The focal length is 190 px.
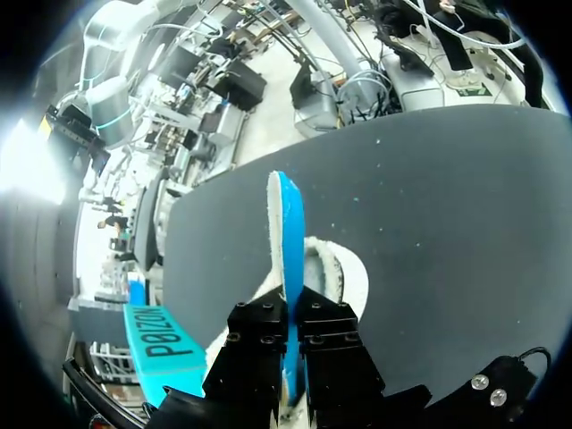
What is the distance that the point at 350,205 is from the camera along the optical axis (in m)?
0.18

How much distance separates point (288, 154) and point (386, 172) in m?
0.14

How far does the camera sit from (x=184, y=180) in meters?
2.63

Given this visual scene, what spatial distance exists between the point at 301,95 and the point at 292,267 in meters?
1.02

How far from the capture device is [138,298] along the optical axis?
0.92 metres

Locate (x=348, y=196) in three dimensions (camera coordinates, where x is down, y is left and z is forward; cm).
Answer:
(-2.4, -5.7, 18.2)

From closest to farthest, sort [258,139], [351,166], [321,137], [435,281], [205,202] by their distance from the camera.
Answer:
1. [435,281]
2. [351,166]
3. [321,137]
4. [205,202]
5. [258,139]

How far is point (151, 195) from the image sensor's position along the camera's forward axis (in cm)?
112.0

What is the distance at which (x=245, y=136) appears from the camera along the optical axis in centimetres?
179.3

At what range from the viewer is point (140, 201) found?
2016mm

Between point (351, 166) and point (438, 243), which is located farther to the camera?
point (351, 166)

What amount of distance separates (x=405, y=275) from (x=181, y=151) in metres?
3.31

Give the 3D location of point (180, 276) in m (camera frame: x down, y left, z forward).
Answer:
(0.146, 0.284, 0.412)

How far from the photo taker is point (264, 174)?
0.28 m

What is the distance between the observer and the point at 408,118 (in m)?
0.15

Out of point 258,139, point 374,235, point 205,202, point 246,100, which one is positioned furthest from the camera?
point 246,100

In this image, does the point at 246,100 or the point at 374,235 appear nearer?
the point at 374,235

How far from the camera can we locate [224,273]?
28.6 centimetres

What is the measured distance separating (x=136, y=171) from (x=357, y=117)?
4179 mm

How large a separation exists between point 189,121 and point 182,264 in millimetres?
1905

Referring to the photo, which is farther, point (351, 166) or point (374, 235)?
point (351, 166)

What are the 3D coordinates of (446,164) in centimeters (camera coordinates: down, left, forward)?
(-5.0, -14.0, 12.2)

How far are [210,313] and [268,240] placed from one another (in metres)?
0.20
